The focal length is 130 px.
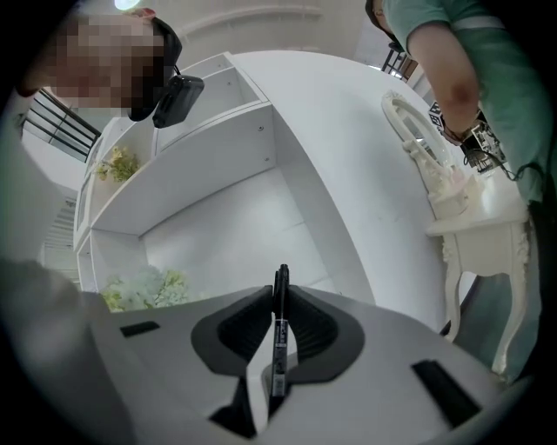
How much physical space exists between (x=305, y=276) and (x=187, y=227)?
46.6cm

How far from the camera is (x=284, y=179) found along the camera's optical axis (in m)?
0.456

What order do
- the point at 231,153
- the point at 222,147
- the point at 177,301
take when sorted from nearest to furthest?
the point at 177,301 → the point at 222,147 → the point at 231,153

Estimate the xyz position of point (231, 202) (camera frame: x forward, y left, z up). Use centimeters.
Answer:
(45.4, 17.5, 7.5)

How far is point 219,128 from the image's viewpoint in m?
0.231

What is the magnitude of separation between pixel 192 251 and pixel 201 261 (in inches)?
2.04

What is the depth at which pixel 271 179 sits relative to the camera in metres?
0.459

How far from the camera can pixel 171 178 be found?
0.948 feet

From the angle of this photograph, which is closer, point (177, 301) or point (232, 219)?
point (177, 301)

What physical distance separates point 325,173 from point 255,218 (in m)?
0.302

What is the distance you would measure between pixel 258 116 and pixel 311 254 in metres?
0.409

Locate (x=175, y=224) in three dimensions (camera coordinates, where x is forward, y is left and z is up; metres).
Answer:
(0.447, 0.424, -0.007)

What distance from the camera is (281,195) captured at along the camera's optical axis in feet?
1.476

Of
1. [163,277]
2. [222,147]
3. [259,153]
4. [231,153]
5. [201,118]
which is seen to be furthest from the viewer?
[201,118]

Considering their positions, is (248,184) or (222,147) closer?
(222,147)

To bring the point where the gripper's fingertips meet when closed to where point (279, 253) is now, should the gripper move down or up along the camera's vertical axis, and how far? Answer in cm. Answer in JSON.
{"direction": "down", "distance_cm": 4.7}

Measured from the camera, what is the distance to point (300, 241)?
424 millimetres

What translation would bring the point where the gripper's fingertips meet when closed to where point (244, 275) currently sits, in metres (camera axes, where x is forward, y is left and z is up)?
(0.304, 0.114, -0.124)

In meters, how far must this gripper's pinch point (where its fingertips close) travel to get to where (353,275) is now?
0.178

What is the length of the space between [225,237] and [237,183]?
0.201m

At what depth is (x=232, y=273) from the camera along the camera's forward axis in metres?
0.412

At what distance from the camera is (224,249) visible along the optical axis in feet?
1.402

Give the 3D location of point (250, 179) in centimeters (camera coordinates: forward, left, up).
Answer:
(46.4, 11.2, 16.0)

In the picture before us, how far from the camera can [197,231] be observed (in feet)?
1.444

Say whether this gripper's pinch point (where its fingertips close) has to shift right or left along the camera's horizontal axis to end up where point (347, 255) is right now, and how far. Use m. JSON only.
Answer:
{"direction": "right", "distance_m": 0.123}

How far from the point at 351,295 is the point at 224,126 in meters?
0.469
